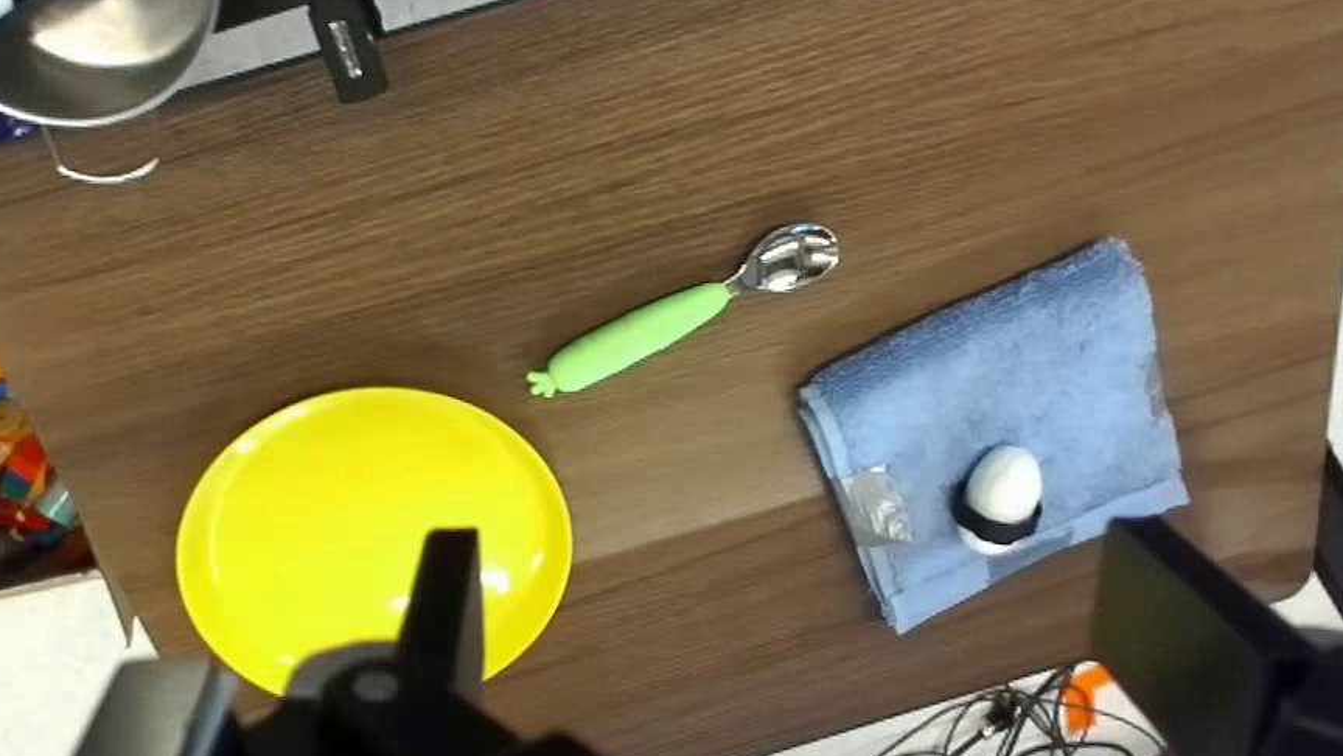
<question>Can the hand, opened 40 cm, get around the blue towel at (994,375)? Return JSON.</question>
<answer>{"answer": true}</answer>
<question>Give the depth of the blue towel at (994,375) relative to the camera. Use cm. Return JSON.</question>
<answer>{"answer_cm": 55.2}</answer>
